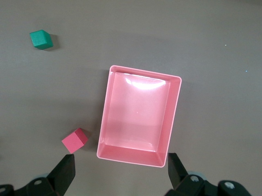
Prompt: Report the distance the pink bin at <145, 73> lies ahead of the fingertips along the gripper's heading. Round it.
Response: about 40cm

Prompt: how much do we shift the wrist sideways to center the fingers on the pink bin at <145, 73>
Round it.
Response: 6cm to the right

